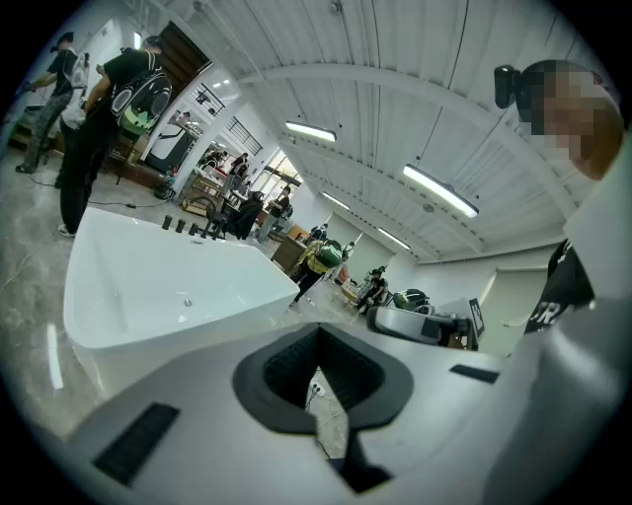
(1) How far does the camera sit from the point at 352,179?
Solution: 3.59 m or so.
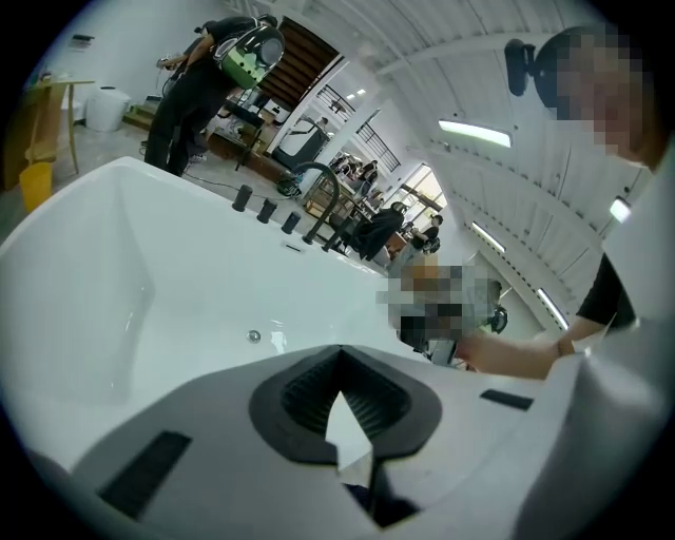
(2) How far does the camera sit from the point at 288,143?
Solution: 2.47 m or so.
